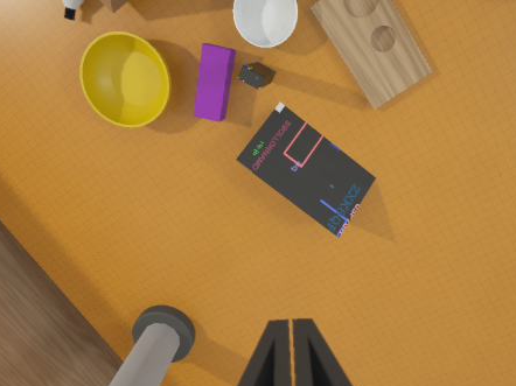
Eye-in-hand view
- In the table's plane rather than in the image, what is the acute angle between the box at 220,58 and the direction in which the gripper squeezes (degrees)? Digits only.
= 76
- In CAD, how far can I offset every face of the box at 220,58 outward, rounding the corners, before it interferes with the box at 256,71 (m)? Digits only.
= 0.024
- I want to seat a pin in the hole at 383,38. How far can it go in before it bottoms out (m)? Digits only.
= 0.008
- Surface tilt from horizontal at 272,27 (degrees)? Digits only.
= 0
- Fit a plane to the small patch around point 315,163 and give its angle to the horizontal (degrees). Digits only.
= 39
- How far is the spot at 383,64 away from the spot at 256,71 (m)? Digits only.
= 0.148
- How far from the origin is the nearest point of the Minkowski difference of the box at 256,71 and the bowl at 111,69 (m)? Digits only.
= 0.089
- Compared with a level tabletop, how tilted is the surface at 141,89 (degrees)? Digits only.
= 0
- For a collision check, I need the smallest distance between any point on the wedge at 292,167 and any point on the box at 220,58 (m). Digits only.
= 0.040
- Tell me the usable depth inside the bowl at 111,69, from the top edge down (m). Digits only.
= 0.031
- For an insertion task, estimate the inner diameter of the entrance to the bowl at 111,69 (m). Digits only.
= 0.098
